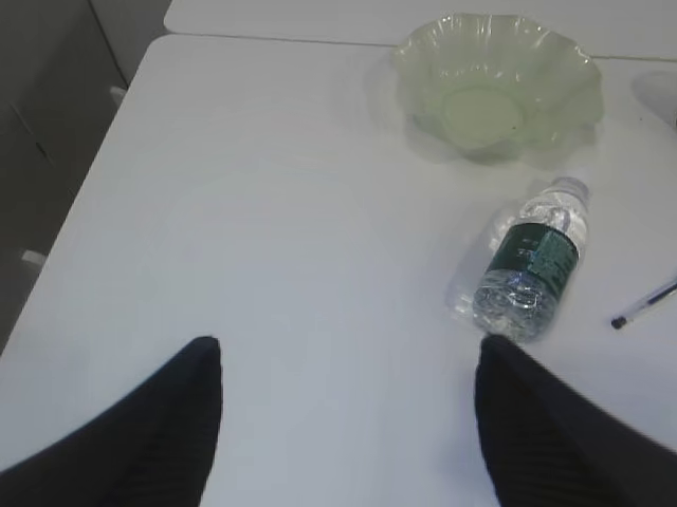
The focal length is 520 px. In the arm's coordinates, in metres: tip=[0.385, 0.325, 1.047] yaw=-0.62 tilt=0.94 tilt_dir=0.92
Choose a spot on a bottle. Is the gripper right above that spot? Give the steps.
Bottle: pixel (526, 265)
Going straight down, the gripper lands at: (328, 504)
Error right in the image ≈ 0.147 m
Error up in the image ≈ 0.158 m
Image right, in the arm's axes = (cos(yaw), sin(yaw)) = (cos(-0.62), sin(-0.62)) = (0.814, -0.581)
Image up, in the arm's axes = (-sin(yaw), cos(yaw)) = (0.581, 0.814)
Move = error right × image right + error up × image up = 0.147 × (0.814, -0.581) + 0.158 × (0.581, 0.814) = (0.211, 0.043) m
Target = tip + move = (0.385, 0.325) + (0.211, 0.043) = (0.596, 0.368) m
Distance to move = √(0.211² + 0.043²) = 0.215 m
Lined up (within 0.02 m)? 0.215 ≥ 0.02, so no
